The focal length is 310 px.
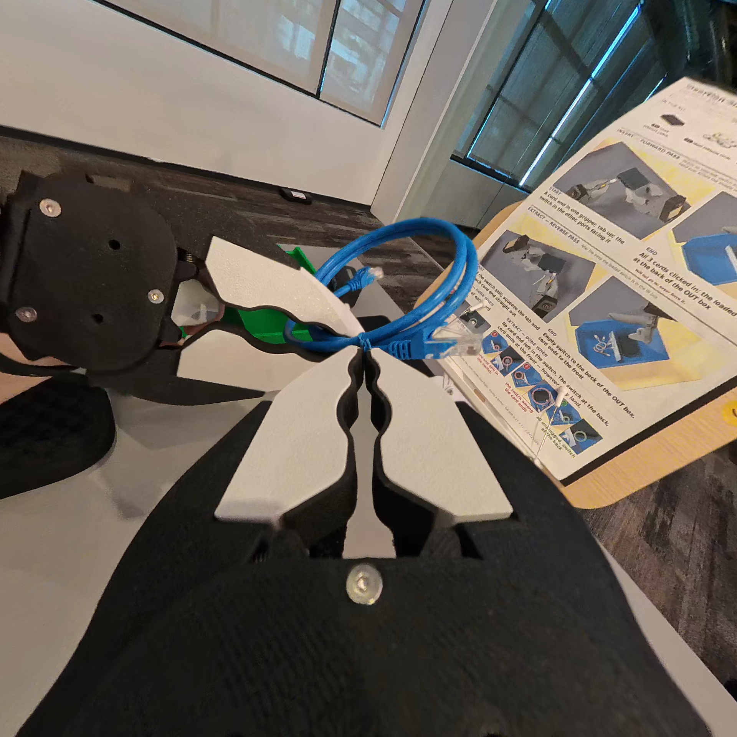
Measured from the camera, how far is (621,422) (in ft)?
1.07

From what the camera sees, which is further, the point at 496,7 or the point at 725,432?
the point at 496,7

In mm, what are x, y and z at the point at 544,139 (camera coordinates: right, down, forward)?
(2492, -3244, 4388)

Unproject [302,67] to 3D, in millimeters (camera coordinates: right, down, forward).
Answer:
(-498, -2276, 2340)

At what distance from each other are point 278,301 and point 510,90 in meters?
4.86

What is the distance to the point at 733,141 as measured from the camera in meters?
0.33

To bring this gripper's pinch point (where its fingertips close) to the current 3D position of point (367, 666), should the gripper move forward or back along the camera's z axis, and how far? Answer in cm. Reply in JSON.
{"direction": "back", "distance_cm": 10.3}

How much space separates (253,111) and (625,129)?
281.3 centimetres

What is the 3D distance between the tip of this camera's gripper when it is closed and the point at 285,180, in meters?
3.25

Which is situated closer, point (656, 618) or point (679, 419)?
point (679, 419)

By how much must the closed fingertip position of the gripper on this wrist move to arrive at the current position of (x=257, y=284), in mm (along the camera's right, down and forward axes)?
(-52, -33, 2)

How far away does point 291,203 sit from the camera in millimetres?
2791

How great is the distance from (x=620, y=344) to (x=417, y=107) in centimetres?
350.7

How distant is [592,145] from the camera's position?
371mm

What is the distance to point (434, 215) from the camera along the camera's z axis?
410.3cm

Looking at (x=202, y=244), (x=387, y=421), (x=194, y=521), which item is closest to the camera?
(x=194, y=521)

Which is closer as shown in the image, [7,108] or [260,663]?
[260,663]

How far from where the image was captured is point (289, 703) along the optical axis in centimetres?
3.9

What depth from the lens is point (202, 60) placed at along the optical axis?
1.99m

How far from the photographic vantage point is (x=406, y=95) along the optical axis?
9.295 feet

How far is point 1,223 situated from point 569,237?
18.04 inches

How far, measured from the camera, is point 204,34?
1.95 m

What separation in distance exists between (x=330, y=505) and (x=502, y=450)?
4.5 cm

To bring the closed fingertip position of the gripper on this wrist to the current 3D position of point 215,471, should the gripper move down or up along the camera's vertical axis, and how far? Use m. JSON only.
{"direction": "down", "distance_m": 0.032}

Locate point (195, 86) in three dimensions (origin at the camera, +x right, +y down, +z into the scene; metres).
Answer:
(-1.154, -1.877, 2.058)

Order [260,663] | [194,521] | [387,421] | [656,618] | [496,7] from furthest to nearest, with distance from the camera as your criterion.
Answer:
[496,7] > [656,618] > [387,421] > [194,521] > [260,663]

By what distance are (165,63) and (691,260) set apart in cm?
286.7
